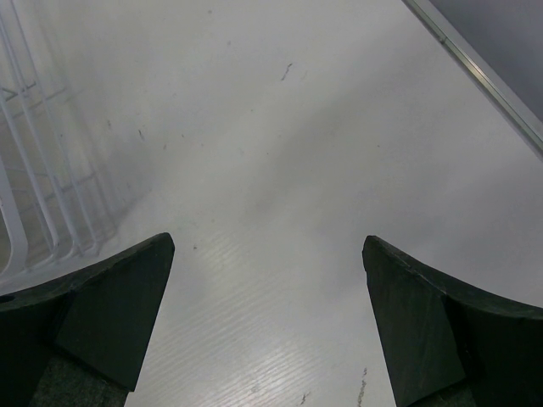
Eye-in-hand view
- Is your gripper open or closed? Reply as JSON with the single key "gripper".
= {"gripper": "open"}
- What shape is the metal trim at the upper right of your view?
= It is a long, straight, narrow strip.
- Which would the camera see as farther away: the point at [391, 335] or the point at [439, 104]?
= point at [439, 104]
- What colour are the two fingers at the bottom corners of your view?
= Black
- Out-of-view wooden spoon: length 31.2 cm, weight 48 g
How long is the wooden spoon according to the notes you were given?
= The wooden spoon is 31.2 cm long.
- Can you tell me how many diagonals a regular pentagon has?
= A regular pentagon has five diagonals.
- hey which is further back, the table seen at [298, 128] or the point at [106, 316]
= table seen at [298, 128]
